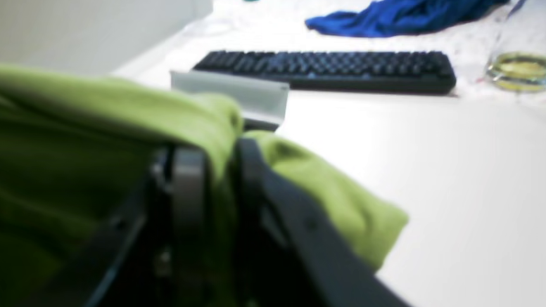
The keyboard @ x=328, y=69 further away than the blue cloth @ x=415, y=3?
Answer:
no
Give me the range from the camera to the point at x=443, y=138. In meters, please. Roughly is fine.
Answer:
0.54 meters
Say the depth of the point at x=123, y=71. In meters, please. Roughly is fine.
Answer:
0.78 meters
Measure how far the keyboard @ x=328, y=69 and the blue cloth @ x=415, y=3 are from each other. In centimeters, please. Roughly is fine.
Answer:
35 centimeters
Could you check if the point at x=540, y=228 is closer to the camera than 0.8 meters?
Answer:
yes
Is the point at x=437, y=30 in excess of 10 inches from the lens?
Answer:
yes
